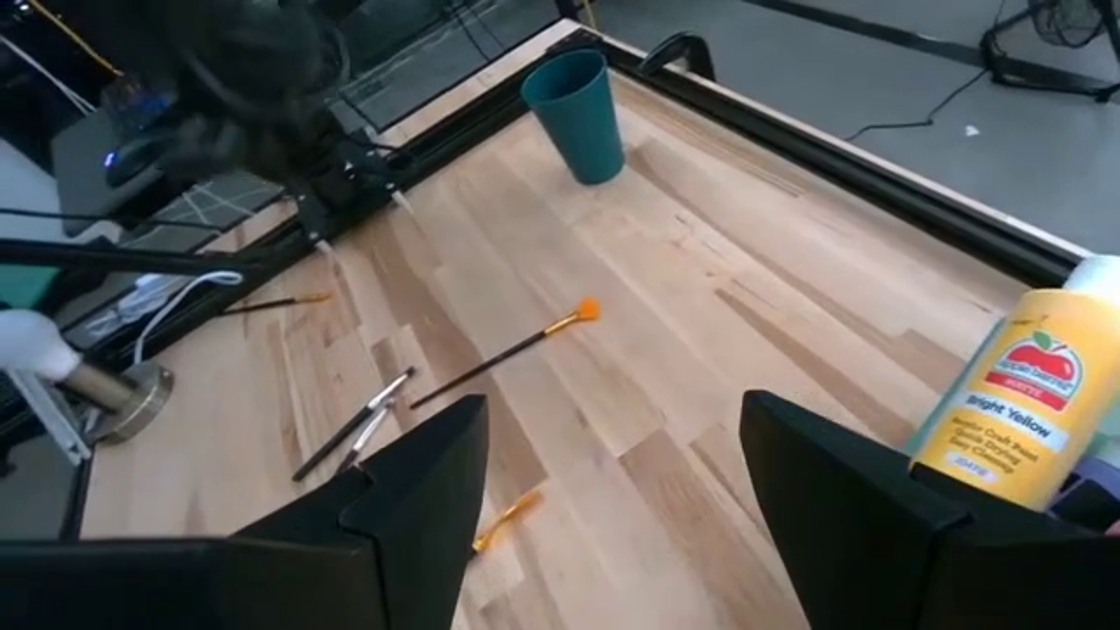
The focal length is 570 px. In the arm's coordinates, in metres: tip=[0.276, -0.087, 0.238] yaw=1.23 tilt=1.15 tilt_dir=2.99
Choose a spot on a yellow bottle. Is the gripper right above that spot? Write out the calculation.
Yellow bottle: at (1033, 412)
Where the gripper would land: below the image
Gap right in the image ≈ 0.125 m
Gap up in the image ≈ 0.067 m
Image right, in the arm's axes = (cos(yaw), sin(yaw)) = (cos(1.23), sin(1.23)) = (0.334, 0.942)
Image up, in the arm's axes = (-sin(yaw), cos(yaw)) = (-0.942, 0.334)
Move = gap right × image right + gap up × image up = 0.125 × (0.334, 0.942) + 0.067 × (-0.942, 0.334) = (-0.021, 0.140) m
Target = tip + move = (0.276, -0.087) + (-0.021, 0.140) = (0.255, 0.053) m
Distance to move = √((-0.021)² + 0.140²) = 0.142 m
Lined up (within 0.02 m)? 0.142 ≥ 0.02, so no
